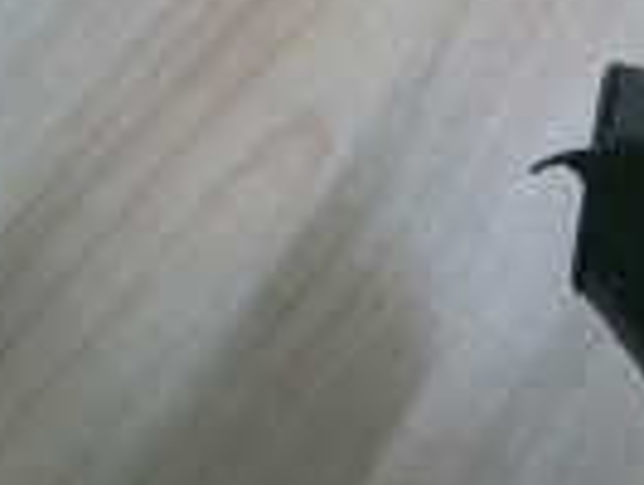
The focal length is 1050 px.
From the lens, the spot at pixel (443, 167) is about 13 cm away.
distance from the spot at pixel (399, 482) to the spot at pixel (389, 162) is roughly 4 cm
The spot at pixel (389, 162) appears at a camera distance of 13 cm.
